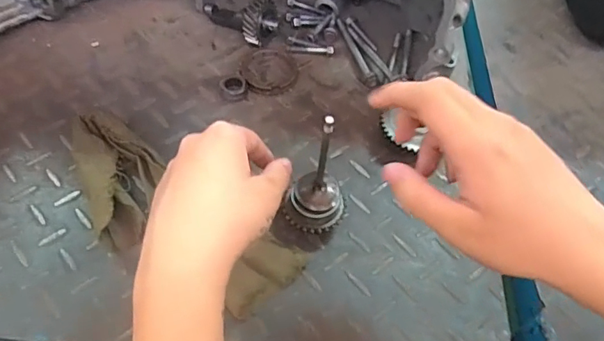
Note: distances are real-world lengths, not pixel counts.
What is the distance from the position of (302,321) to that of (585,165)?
0.33 meters

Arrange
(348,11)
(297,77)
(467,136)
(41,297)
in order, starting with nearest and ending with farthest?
1. (467,136)
2. (41,297)
3. (297,77)
4. (348,11)

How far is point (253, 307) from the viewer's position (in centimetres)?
38.5

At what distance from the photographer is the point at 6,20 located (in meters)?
0.53

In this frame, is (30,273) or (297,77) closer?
(30,273)

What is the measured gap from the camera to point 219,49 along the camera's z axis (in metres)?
0.55

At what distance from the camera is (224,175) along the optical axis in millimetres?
293

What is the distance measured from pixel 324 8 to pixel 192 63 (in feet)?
0.56

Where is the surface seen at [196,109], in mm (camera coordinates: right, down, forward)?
(-106, -62, 496)

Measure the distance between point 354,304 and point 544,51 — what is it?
0.40 metres

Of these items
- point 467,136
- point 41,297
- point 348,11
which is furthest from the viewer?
point 348,11

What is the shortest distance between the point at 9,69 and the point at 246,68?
0.807 ft

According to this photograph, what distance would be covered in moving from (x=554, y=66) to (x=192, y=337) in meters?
0.51

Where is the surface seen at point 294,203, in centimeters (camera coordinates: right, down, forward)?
(-0.6, 2.7, 40.7)

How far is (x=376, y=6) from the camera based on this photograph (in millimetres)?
588

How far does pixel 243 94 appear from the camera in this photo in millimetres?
503

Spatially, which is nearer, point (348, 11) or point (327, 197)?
point (327, 197)

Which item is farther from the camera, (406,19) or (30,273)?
(406,19)

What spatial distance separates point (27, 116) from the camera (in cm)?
48.0

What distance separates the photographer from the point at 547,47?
0.59m

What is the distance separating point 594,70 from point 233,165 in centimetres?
47.8

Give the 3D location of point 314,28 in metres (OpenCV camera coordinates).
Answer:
(0.014, -0.162, 0.560)

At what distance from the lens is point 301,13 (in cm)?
57.9
